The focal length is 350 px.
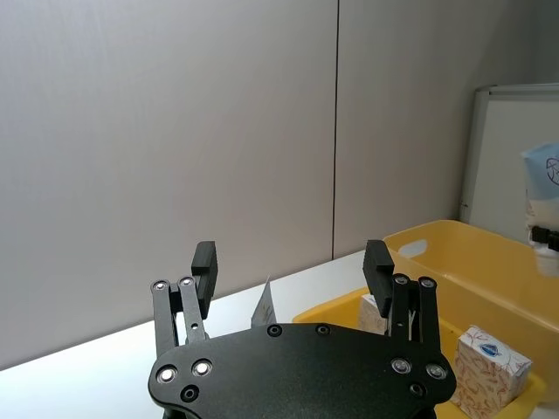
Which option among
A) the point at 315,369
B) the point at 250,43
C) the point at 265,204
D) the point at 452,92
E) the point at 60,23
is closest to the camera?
the point at 315,369

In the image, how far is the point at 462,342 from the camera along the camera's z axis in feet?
1.243

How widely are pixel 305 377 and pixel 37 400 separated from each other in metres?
0.498

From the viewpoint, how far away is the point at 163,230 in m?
0.555

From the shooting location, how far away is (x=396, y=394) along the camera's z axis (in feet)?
0.341

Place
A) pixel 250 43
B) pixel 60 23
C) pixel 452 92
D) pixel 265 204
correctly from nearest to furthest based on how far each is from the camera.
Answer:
1. pixel 60 23
2. pixel 250 43
3. pixel 265 204
4. pixel 452 92

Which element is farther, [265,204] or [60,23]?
[265,204]

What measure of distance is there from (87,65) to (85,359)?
1.356ft

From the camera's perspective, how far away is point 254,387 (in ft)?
0.351

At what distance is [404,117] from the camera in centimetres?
76.3

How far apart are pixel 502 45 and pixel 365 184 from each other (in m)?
0.526

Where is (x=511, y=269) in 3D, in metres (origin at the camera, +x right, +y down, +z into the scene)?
(0.394, 0.100, 0.576)

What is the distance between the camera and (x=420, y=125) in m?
0.801

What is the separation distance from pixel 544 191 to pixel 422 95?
442 mm

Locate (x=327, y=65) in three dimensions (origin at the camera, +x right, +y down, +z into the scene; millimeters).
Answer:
(86, -259, 611)

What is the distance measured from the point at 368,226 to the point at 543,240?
1.394 ft

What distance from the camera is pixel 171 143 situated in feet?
1.692

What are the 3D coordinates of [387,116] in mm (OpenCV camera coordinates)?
(232, -200, 733)

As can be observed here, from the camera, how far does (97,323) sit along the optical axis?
544 mm

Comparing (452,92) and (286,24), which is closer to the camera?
(286,24)

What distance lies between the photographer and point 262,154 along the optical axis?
23.88 inches

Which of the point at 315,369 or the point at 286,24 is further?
the point at 286,24

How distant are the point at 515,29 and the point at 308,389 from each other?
1.100 metres
